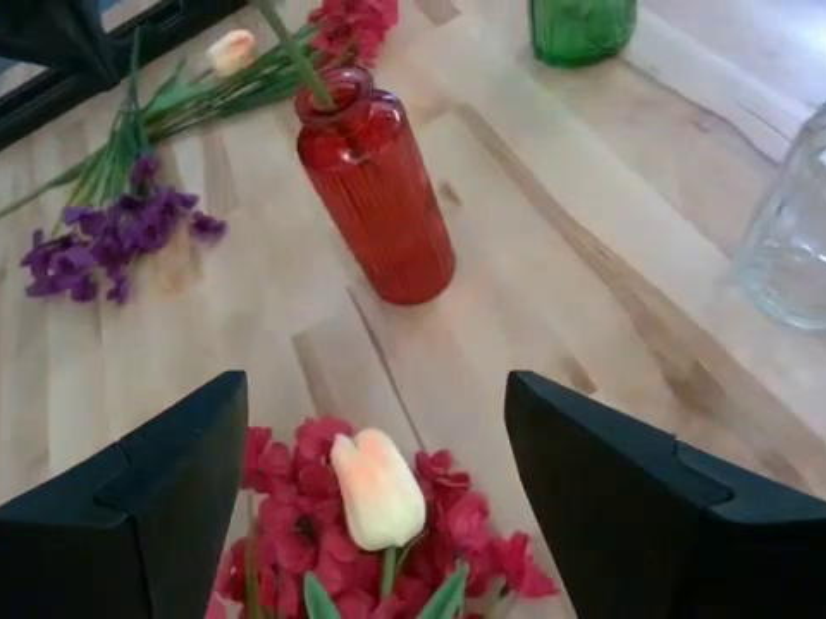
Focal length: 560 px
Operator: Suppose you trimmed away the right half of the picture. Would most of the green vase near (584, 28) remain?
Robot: no
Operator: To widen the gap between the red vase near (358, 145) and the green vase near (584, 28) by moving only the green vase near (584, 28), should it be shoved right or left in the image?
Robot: right
